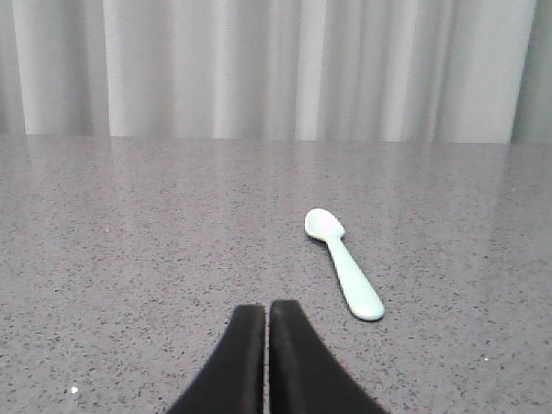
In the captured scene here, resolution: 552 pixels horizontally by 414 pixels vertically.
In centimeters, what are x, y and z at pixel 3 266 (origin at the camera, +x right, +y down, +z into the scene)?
(-19.9, 4.3, 39.7)

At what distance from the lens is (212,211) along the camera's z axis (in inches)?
20.10

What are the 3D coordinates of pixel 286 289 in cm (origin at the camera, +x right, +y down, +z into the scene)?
(0.8, 5.7, 38.0)

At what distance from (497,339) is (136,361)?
21.3cm

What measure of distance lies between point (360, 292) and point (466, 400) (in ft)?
0.33

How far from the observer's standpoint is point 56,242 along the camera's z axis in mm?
439

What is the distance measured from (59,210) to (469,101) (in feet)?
1.90

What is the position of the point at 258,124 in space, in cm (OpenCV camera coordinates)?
(-2.6, -12.2, 80.4)

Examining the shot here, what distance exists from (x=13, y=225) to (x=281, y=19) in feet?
1.51

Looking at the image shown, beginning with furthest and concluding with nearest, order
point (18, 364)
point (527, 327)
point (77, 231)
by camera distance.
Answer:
1. point (77, 231)
2. point (527, 327)
3. point (18, 364)

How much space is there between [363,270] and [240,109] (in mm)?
426

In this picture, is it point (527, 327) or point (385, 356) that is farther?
point (527, 327)

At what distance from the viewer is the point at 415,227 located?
49.3 cm

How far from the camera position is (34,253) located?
1.372 feet

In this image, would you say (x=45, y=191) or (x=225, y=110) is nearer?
(x=45, y=191)

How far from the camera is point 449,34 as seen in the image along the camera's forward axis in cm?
77.0

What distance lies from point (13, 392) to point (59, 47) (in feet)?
1.92

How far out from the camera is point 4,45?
758mm

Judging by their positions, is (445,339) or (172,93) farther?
(172,93)

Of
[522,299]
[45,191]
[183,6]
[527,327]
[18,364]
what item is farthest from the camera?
[183,6]

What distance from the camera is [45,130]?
2.499ft

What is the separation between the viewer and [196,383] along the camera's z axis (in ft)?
0.28

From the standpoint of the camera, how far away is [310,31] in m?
0.73
